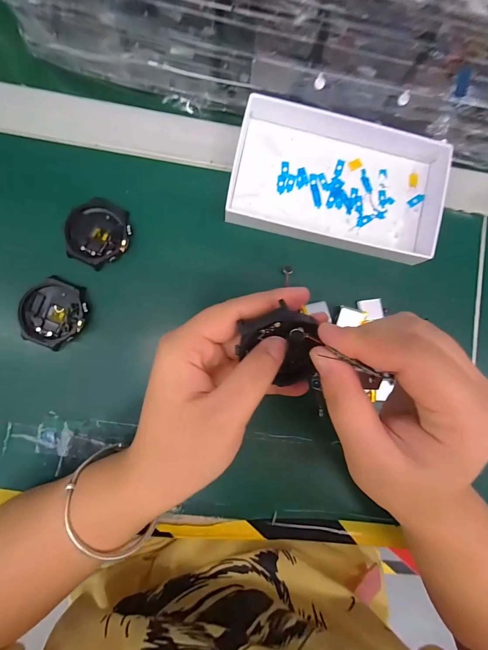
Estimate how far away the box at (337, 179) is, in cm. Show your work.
Edge pixels: (234, 156), (445, 205)
Physical size ≈ 18.2 cm
Size in pixels = √((445 - 234)² + (205 - 156)²) = 217 px
Focal length ≈ 320 px
Depth = focal length × physical size / size in pixels = 320 × 18.2 / 217 = 26.8 cm
